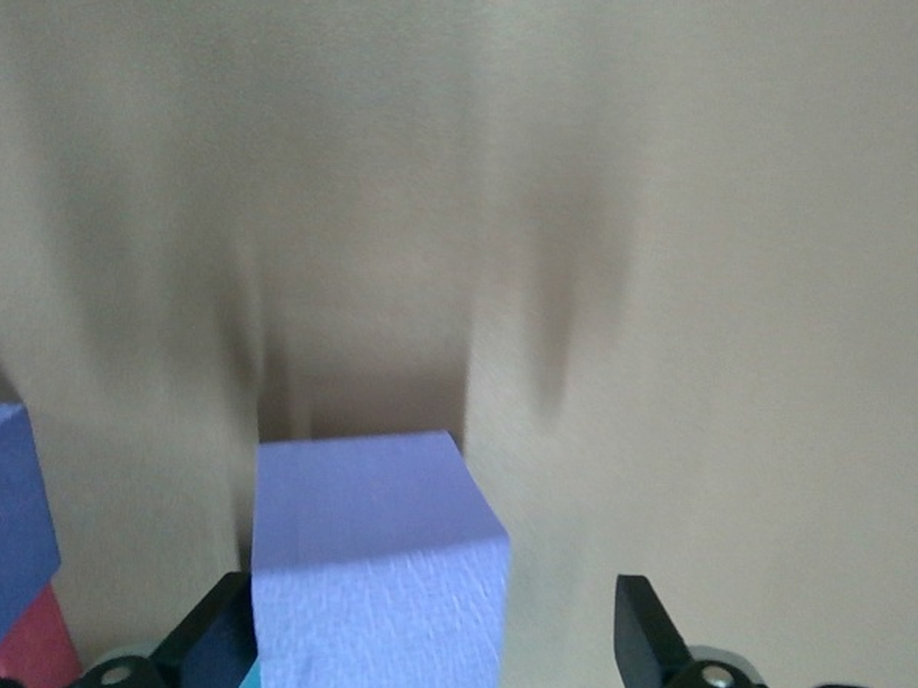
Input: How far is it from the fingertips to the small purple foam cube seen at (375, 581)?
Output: 4.0 cm
